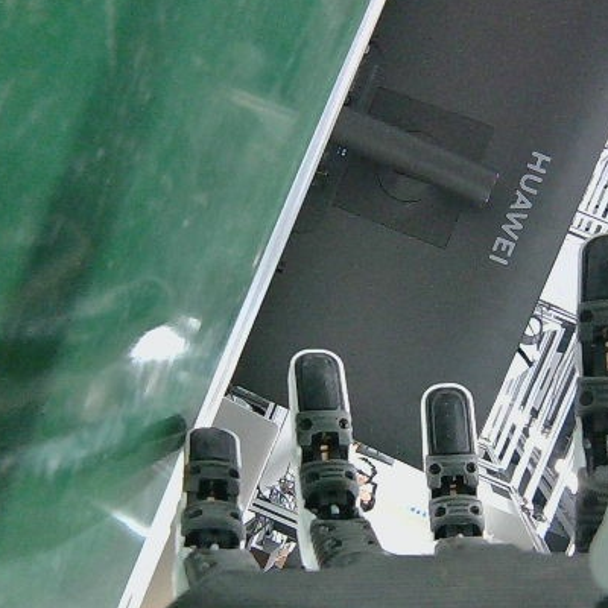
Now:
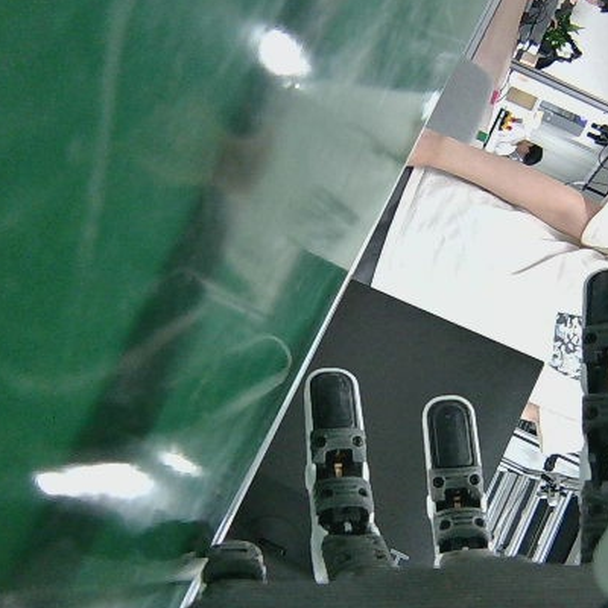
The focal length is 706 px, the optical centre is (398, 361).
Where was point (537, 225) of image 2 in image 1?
out of view
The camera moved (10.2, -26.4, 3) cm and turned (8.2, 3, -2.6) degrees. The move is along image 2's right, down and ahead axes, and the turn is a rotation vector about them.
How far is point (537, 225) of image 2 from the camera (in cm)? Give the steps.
Same point in image 1: out of view, so can't triangulate
Depth ~ 122.5 cm
